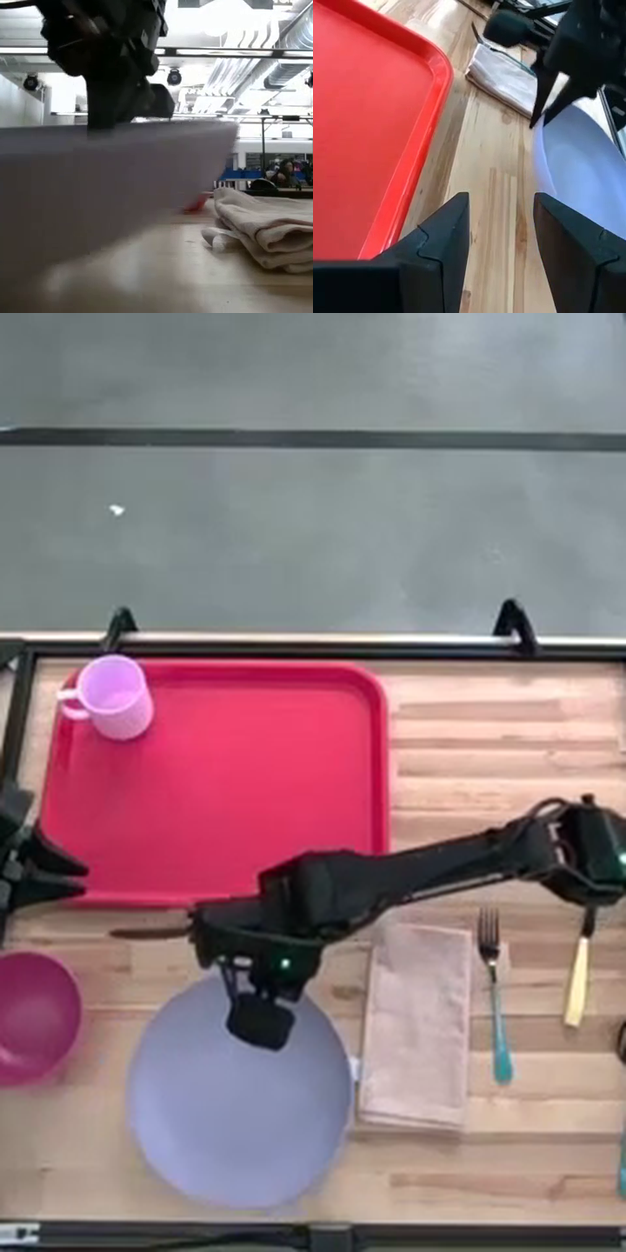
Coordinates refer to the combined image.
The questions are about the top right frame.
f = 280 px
Estimate how far from the lens the plate seen at <591, 175> is.
Answer:
about 0.406 m
On which side, left or right, of the fingers is the plate seen at <591, 175>?
Answer:
right
